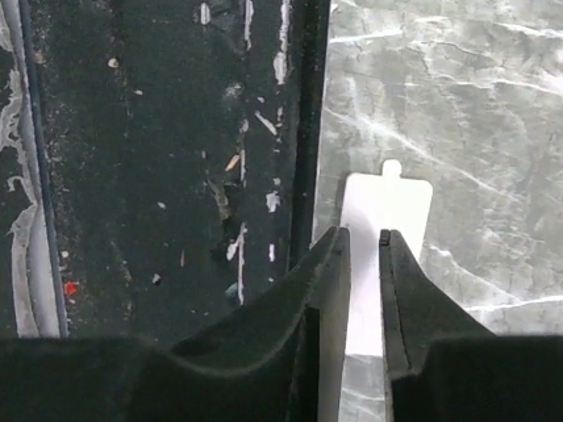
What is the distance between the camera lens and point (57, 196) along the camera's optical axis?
0.166 meters

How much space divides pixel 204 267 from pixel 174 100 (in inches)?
1.98

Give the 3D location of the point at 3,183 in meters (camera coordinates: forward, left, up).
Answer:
(0.160, 0.070, 0.008)

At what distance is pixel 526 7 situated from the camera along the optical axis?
131 mm

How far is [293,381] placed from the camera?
0.222 ft

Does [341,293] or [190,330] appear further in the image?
[190,330]

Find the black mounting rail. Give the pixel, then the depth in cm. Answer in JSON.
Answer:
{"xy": [145, 91], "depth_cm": 15.0}

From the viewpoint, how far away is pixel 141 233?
17.0 centimetres

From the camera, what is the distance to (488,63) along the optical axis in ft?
0.454

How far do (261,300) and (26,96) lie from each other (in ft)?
0.290

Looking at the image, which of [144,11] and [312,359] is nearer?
[312,359]

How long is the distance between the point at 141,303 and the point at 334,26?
9.9 cm

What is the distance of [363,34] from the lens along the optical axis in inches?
5.46

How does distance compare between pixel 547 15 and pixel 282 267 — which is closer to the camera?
pixel 547 15

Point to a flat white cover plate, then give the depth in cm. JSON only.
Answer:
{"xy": [388, 199], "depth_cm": 15.9}

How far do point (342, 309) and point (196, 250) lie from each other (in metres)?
0.059

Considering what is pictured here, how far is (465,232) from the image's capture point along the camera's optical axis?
162 mm

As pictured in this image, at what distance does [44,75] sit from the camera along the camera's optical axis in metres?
0.150

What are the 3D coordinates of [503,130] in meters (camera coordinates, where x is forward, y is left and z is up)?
(0.146, -0.060, 0.022)
